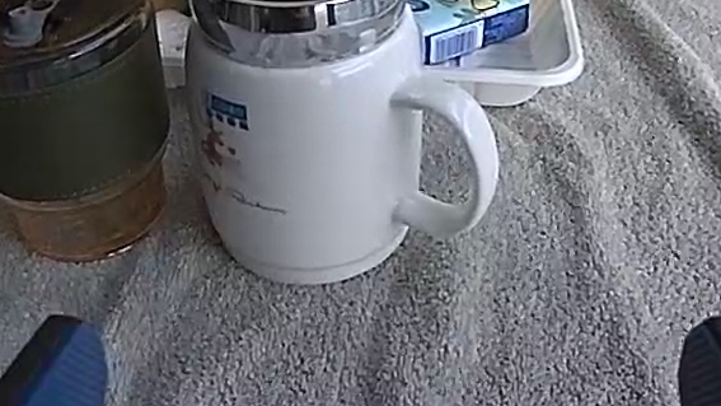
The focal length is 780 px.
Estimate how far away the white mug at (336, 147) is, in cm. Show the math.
Physical size ≈ 10.8 cm
Opposite edges: (194, 160), (492, 134)
Apparent size = √((492 - 194)² + (160 - 134)²) = 299 px
Distance = focal length × physical size / apparent size = 780 × 10.8 / 299 = 28.2 cm
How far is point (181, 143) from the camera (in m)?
0.371
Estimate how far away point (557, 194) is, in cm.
34.1
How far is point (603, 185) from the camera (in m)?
0.345
